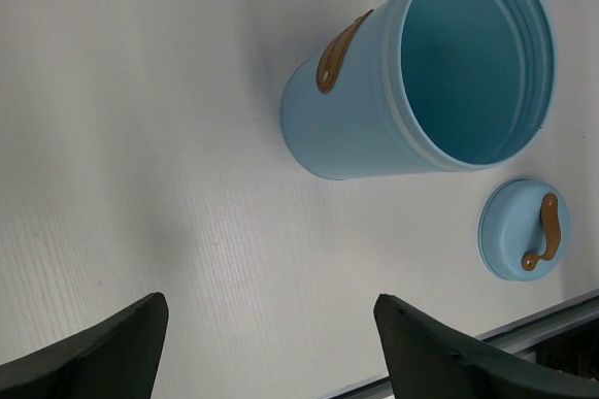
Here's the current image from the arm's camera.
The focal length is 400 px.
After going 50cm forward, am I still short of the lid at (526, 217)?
Nope.

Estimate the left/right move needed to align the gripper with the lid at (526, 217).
Should be 25.2cm to the right.

